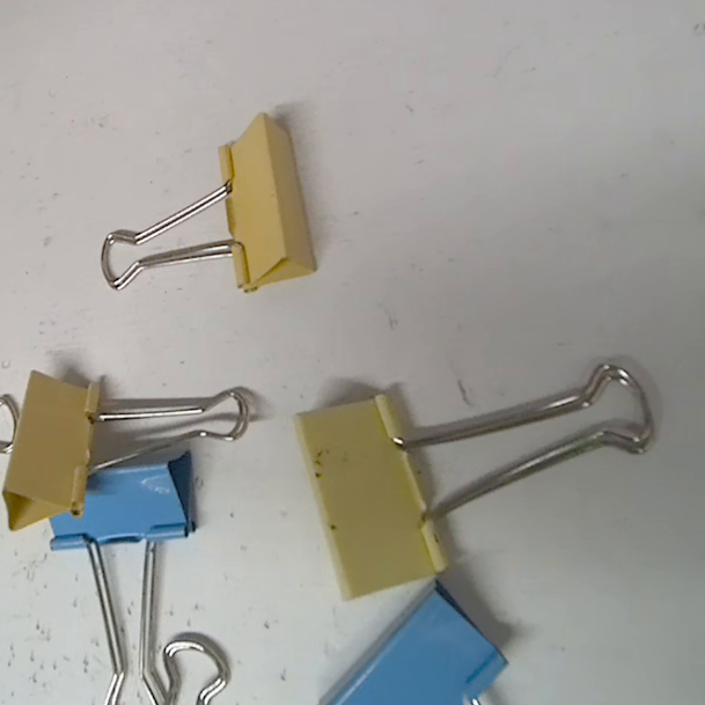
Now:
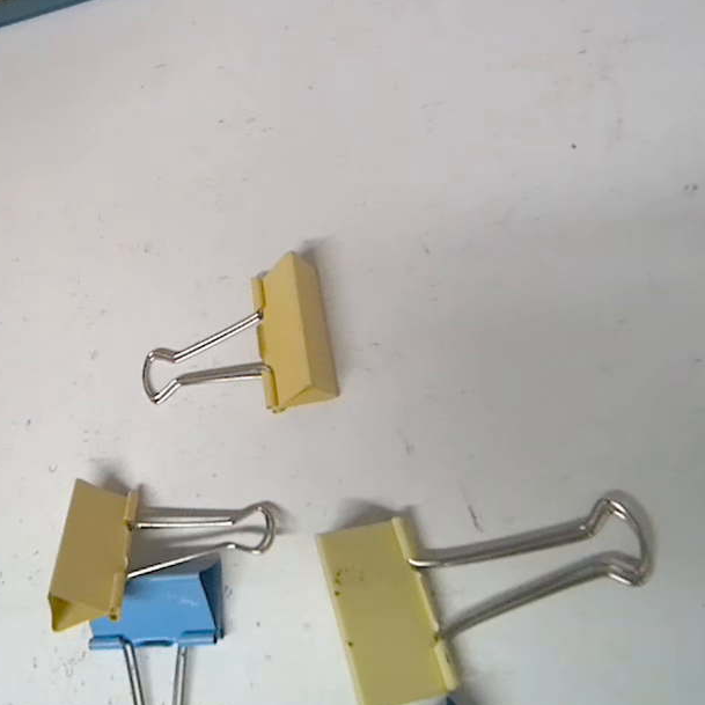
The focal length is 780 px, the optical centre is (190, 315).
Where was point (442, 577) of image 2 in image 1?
[430, 454]
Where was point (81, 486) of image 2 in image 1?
[38, 380]
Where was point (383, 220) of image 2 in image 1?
[363, 78]
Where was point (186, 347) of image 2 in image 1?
[148, 228]
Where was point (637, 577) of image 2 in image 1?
[638, 444]
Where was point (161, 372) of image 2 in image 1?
[121, 255]
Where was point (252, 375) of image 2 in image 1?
[222, 253]
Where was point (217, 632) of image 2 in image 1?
[188, 525]
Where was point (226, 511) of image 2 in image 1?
[196, 399]
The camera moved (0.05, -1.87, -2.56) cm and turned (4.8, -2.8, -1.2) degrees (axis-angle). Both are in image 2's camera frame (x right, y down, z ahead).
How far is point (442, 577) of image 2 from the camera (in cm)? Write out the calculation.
In image 1: (430, 454)
Lens distortion: small, but non-square pixels can throw off triangulation
Depth by eye ~ 25.4 cm
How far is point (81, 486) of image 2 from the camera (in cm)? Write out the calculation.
In image 1: (38, 380)
Lens distortion: small, but non-square pixels can throw off triangulation
Depth by eye ~ 30.3 cm
